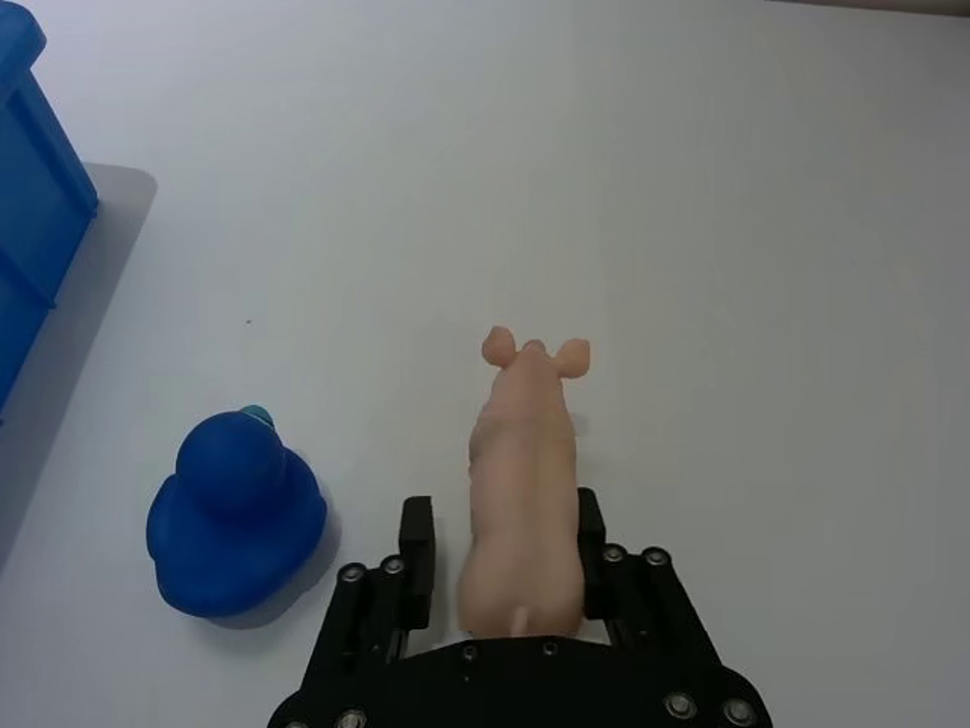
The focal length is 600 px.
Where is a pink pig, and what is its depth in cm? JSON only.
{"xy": [520, 587], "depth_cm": 14.2}
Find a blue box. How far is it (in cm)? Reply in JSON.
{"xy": [49, 197], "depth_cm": 21.2}
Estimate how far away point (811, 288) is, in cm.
26.6
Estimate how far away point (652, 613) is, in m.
0.13
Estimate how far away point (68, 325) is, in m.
0.22
